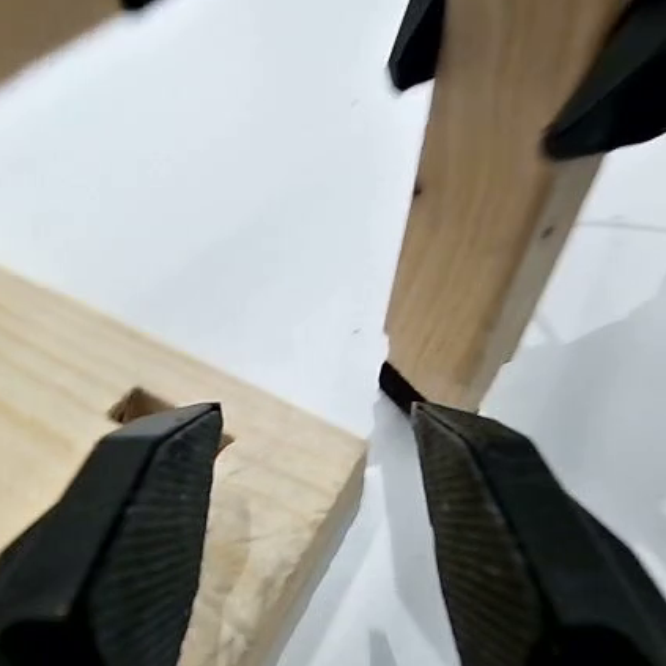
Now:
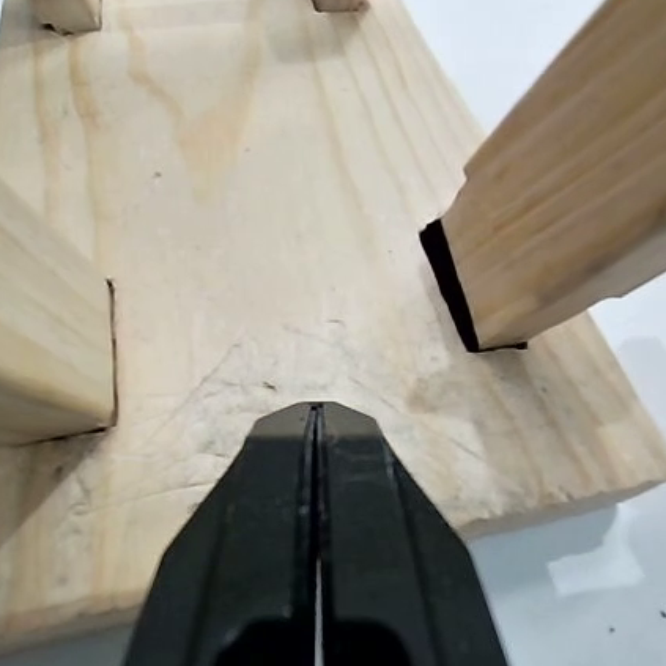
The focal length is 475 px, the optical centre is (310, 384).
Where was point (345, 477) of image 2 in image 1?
on the gripper
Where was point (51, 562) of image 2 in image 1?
out of view
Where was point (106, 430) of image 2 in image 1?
out of view
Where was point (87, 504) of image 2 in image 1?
out of view
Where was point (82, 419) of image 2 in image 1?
out of view
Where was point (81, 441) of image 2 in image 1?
out of view
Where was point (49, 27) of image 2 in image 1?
out of view
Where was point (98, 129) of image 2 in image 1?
out of view
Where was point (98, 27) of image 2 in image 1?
out of view
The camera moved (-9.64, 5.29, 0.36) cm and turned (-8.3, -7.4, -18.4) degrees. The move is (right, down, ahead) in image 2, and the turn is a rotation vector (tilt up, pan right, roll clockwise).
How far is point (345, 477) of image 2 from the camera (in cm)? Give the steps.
Match in image 1: it moves with the camera, so can't triangulate
Depth by eye ≈ 6.9 cm
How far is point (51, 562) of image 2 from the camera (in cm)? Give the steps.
Match in image 1: out of view, so can't triangulate
Depth by eye ≈ 8.6 cm
